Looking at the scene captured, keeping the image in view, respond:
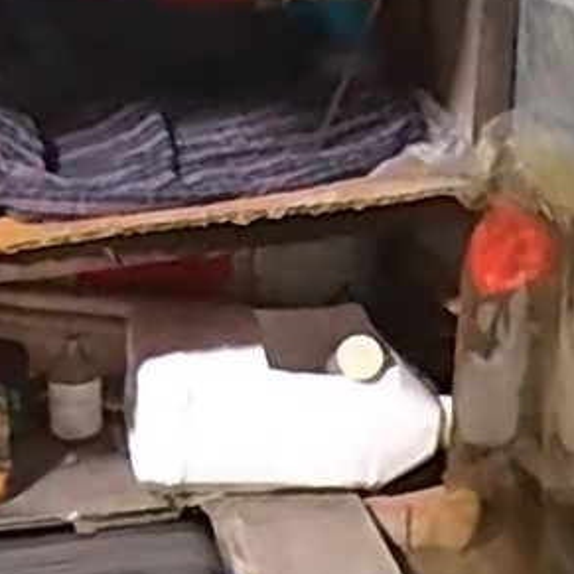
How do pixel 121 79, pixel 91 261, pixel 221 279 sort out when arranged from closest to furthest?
pixel 91 261, pixel 121 79, pixel 221 279

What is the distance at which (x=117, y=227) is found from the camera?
935mm

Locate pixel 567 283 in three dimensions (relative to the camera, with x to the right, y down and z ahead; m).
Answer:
(0.198, -0.002, 0.911)

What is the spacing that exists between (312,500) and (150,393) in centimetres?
17.3

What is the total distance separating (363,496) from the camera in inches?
43.45

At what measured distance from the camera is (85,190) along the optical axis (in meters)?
0.945

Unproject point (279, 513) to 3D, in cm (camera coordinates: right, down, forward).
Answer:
(-0.7, 19.5, 106.8)

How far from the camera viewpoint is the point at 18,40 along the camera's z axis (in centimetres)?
101.7

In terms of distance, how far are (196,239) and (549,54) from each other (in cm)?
28.7

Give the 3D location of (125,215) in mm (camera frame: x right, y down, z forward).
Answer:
(-123, -54, 943)

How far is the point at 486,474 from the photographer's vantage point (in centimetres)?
109.2

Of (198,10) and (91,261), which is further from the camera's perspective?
(198,10)

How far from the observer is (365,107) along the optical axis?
1037mm

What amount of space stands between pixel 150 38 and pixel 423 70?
10.40 inches

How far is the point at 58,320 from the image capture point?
113.9 cm

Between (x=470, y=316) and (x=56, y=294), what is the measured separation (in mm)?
373

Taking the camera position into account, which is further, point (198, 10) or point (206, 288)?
point (206, 288)

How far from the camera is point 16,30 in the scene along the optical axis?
1.012 meters

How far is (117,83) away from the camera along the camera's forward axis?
1069mm

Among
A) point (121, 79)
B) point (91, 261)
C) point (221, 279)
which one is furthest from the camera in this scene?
point (221, 279)

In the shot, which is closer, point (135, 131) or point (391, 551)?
point (135, 131)

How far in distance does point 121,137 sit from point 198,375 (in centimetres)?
20.5

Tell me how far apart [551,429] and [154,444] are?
0.322 meters
